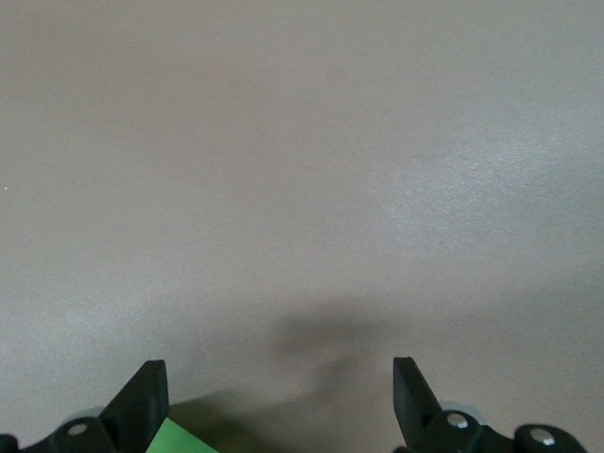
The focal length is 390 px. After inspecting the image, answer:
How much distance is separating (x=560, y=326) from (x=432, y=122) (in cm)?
12.4

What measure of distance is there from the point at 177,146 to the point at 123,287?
87mm

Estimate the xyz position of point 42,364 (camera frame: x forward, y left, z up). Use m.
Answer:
(0.225, 0.150, -0.080)

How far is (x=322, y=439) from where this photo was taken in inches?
7.94

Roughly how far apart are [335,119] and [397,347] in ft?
0.42

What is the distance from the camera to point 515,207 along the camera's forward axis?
20.1cm

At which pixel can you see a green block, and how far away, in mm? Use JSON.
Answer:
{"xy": [179, 446], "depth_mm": 205}

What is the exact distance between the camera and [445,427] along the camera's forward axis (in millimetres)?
102

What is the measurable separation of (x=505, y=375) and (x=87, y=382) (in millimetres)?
227

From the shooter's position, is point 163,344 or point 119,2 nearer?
point 163,344

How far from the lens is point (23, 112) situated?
24.2cm

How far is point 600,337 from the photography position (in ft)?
0.62

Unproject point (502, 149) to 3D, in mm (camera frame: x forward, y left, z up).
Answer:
(205, -107, 41)

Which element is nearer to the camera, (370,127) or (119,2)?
(370,127)

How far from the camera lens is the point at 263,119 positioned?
22.3cm

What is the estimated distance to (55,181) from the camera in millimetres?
235

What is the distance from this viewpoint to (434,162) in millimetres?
209
